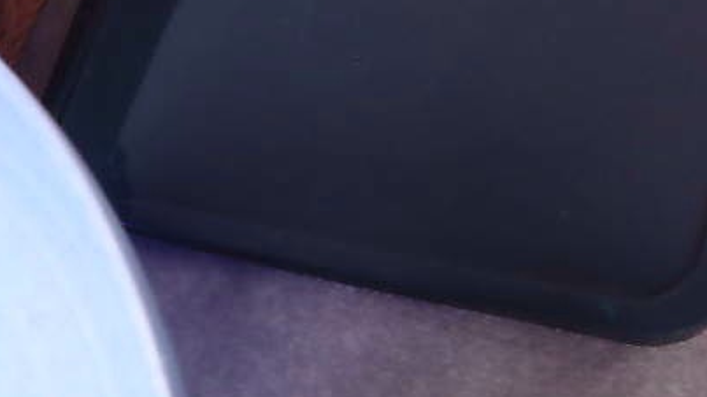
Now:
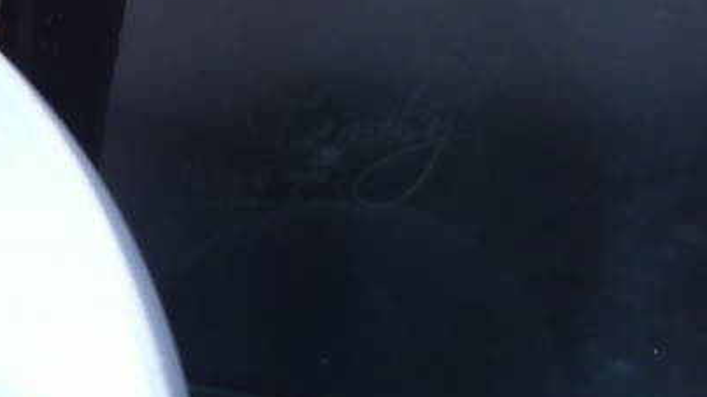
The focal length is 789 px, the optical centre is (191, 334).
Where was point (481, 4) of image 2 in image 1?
out of view
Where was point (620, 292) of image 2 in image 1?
[546, 176]
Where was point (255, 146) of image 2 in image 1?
[300, 54]
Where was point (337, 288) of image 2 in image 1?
[343, 159]
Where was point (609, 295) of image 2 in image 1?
[538, 178]
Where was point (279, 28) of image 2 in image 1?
out of view
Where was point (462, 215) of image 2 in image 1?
[447, 117]
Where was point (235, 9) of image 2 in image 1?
out of view
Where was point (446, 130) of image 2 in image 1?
[447, 60]
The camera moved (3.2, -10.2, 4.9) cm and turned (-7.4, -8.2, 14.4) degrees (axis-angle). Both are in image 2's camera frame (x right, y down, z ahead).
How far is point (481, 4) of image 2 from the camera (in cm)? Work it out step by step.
Same point in image 1: out of view, so can't triangulate
Depth by eye ≈ 19.4 cm
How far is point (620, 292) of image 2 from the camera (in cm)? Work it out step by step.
Same point in image 1: (546, 176)
Lens distortion: small
Corrected for the turn = (546, 176) rotated by (7.4, 8.2, -14.4) degrees = (639, -60)
Disparity in y = -60 - 292 = -352 px
Pixels from centre = -60 - 334 = -394 px
Depth = (focal length × move down - pixels from centre × move ahead) / disparity = (789 × (-10.2) - (-394) × 4.9) / (-352) = (-8047.8 - (-1930.6)) / (-352) = -6117.2 / (-352) = 17.4 cm
